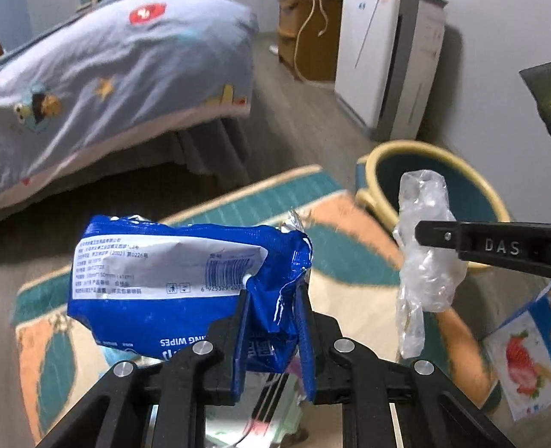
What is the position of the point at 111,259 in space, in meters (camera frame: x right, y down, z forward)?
(-0.080, 0.017, 0.110)

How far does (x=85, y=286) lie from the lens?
10.5cm

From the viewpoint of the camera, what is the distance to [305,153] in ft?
2.724

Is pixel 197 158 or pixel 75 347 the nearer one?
pixel 75 347

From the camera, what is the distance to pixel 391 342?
227 mm

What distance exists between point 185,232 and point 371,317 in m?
0.210

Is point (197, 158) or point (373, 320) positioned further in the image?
point (197, 158)

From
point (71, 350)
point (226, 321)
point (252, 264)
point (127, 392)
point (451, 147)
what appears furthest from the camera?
point (451, 147)

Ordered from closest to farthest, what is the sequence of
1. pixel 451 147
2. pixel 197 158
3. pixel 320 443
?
pixel 320 443 < pixel 197 158 < pixel 451 147

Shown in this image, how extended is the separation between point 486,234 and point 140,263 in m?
0.161

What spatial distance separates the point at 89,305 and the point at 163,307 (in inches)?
1.59

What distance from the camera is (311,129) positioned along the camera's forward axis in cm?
93.6

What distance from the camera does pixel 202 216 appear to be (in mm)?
329

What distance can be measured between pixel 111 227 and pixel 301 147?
795 mm

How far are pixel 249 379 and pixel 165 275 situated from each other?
0.115 m

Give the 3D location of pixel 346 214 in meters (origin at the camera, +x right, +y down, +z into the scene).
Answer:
(0.091, -0.012, 0.331)

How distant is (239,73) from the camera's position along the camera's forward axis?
0.387 meters

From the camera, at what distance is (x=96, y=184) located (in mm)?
734

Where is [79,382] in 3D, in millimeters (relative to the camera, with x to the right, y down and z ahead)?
(-210, 167, 183)

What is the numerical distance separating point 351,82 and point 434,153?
0.674 m

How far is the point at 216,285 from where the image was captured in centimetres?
12.5

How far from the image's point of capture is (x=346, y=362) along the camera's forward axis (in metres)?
0.067

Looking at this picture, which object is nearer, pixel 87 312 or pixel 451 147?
pixel 87 312
